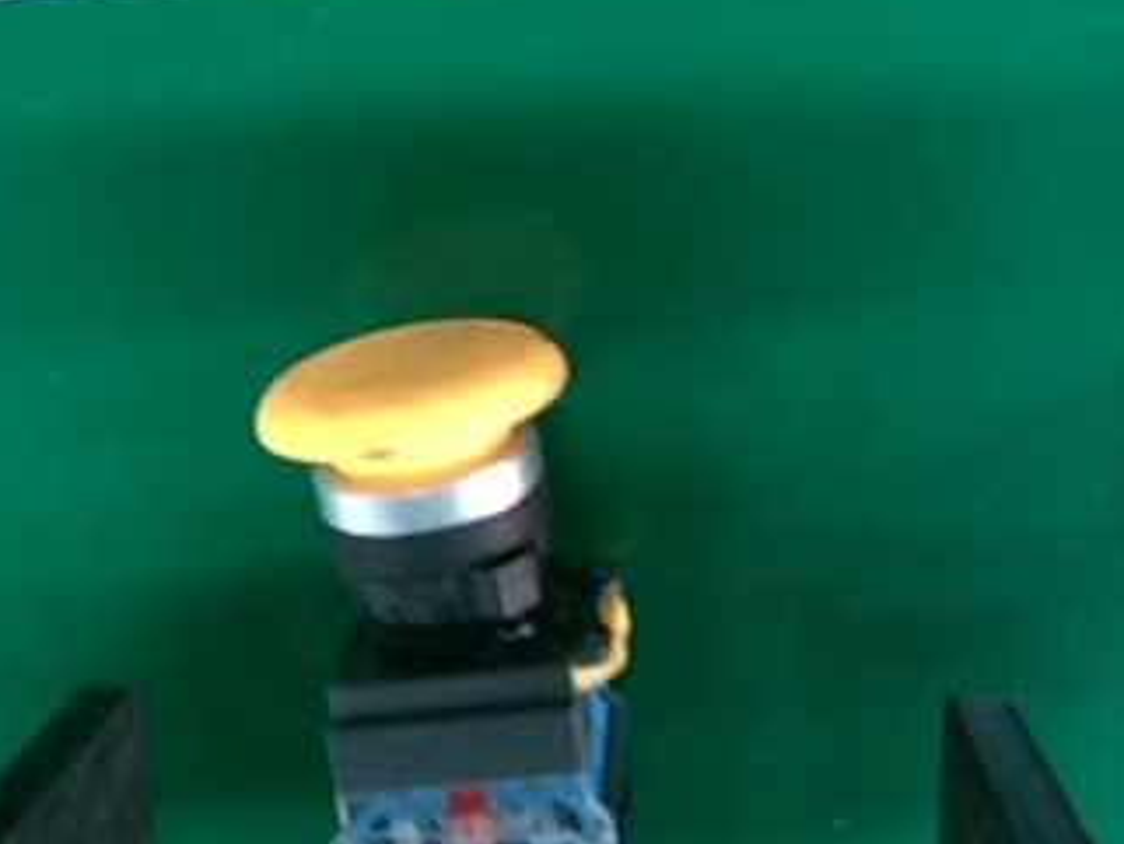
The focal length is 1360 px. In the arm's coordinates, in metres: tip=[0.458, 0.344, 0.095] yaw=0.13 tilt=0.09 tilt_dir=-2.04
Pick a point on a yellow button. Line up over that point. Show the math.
Yellow button: at (435, 600)
Where the gripper would land: (556, 730)
Gap right in the picture ≈ -0.015 m
Gap up in the picture ≈ 0.014 m
Picture right, in the arm's axes = (cos(yaw), sin(yaw)) = (cos(0.13), sin(0.13)) = (0.992, 0.130)
Picture up, in the arm's axes = (-sin(yaw), cos(yaw)) = (-0.130, 0.992)
Move = gap right · picture right + gap up · picture up = -0.015 · (0.992, 0.130) + 0.014 · (-0.130, 0.992) = (-0.017, 0.012) m
New position = tip + move = (0.458, 0.344) + (-0.017, 0.012) = (0.441, 0.356) m
Distance to move = √((-0.017)² + 0.012²) = 0.021 m
Lined up before the move (within 0.02 m)? 0.021 ≥ 0.02, so no
